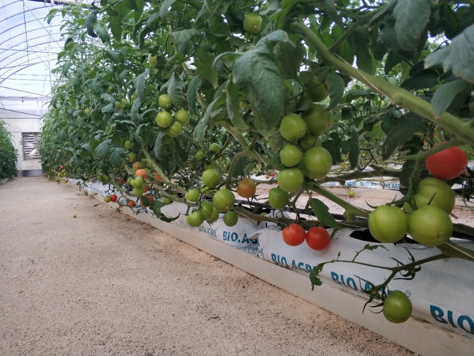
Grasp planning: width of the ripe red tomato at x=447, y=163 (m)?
~0.063 metres

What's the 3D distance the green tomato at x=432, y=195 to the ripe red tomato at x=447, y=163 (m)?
~0.060 metres

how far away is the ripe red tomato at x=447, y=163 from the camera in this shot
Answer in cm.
~64.8 centimetres

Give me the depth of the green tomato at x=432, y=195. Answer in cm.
~62.9 centimetres

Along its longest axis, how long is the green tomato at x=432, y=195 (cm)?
~7.8 centimetres

